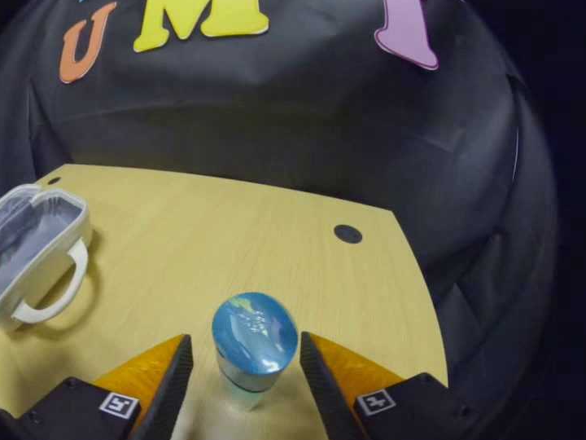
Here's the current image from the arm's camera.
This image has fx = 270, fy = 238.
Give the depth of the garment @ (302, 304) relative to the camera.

I can't spot any garment.

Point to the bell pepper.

This photo doesn't show any bell pepper.

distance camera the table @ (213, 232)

I'd estimate 0.418 m.

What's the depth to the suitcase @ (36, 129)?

I can't spot any suitcase.

